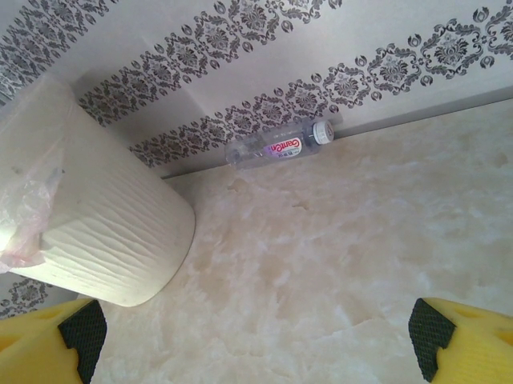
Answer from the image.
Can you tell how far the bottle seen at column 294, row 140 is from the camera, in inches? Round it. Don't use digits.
eighteen inches
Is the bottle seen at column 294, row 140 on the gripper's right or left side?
right
